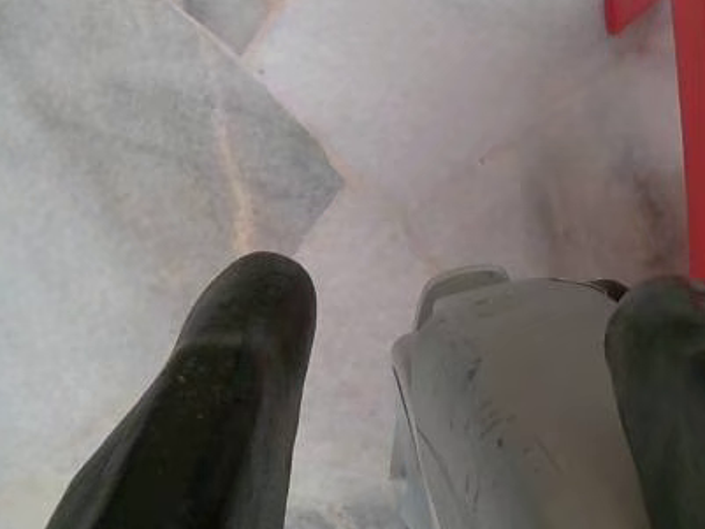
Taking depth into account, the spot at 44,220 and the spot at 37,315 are 7 centimetres apart.
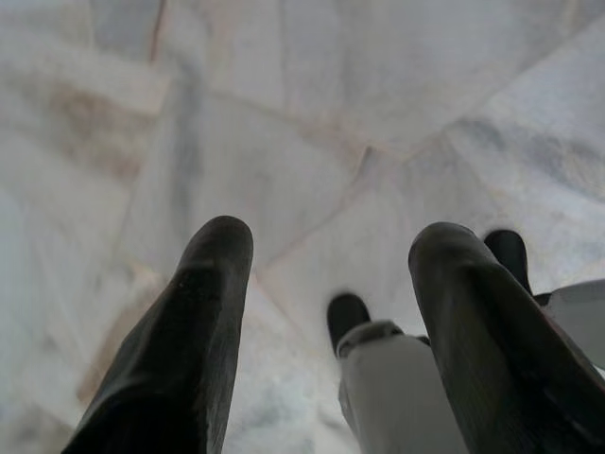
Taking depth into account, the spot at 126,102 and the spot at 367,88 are 41 centimetres apart.
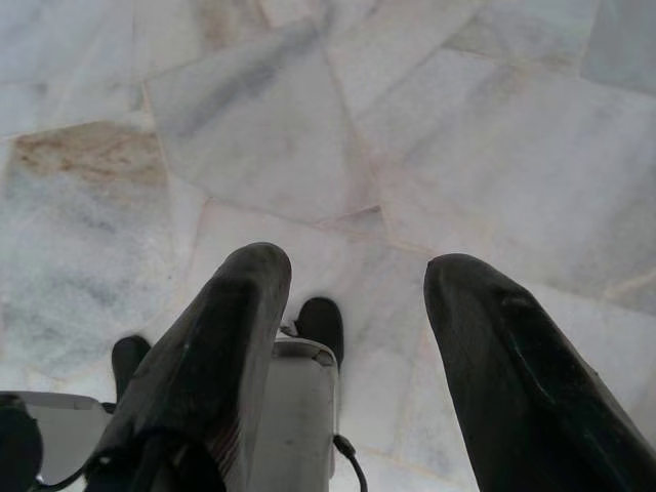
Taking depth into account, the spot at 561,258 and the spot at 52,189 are 85 centimetres apart.
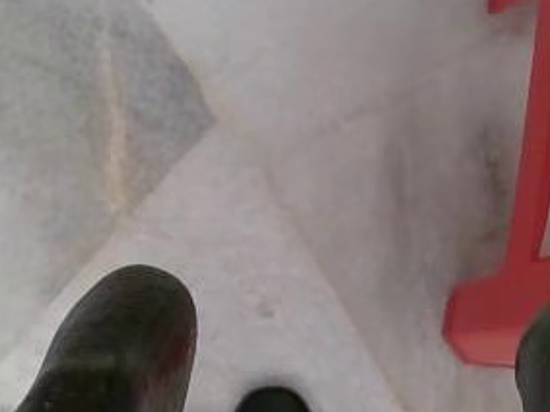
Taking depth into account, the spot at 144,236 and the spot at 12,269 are 11 centimetres apart.
